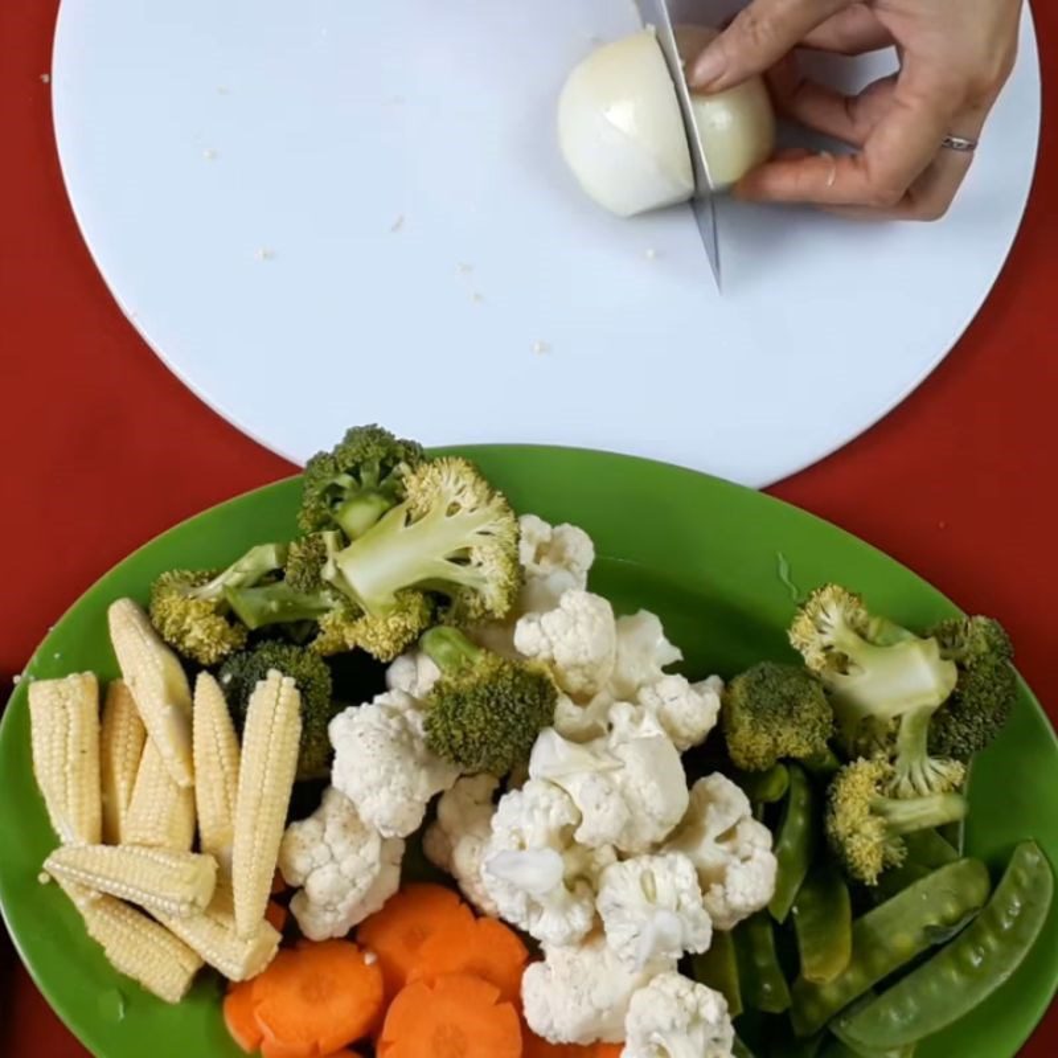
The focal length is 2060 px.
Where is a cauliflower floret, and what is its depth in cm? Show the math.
Pixel: (541, 865)
Opposite edges: (523, 787), (561, 943)
Apparent size = sqrt((561 - 523)**2 + (943 - 787)**2) = 161 px
True size ~ 4.8 cm
Distance = focal length * true size / apparent size = 2060 * 4.8 / 161 = 61.4 cm
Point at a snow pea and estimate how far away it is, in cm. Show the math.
Pixel: (892, 939)
Opposite edges: (794, 1021), (984, 865)
Apparent size = sqrt((984 - 794)**2 + (1021 - 865)**2) = 246 px
True size ~ 7.8 cm
Distance = focal length * true size / apparent size = 2060 * 7.8 / 246 = 65.3 cm
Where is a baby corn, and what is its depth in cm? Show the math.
Pixel: (263, 794)
Opposite edges: (245, 934), (279, 675)
Apparent size = sqrt((279 - 245)**2 + (934 - 675)**2) = 261 px
True size ~ 7.9 cm
Distance = focal length * true size / apparent size = 2060 * 7.9 / 261 = 62.4 cm
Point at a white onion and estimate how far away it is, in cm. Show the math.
Pixel: (651, 124)
Opposite edges: (558, 122), (773, 132)
Apparent size = sqrt((773 - 558)**2 + (132 - 122)**2) = 215 px
True size ~ 7.5 cm
Distance = focal length * true size / apparent size = 2060 * 7.5 / 215 = 71.9 cm
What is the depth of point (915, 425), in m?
0.75
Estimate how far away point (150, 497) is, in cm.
70.9
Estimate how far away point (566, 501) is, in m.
0.69
